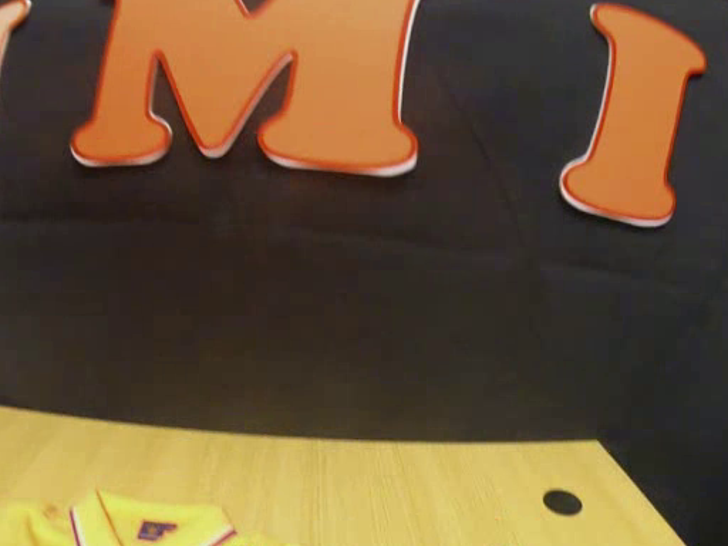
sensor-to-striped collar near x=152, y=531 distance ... 34.0cm
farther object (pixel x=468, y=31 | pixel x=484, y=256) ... pixel x=484, y=256
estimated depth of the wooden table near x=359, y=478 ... 46.6cm
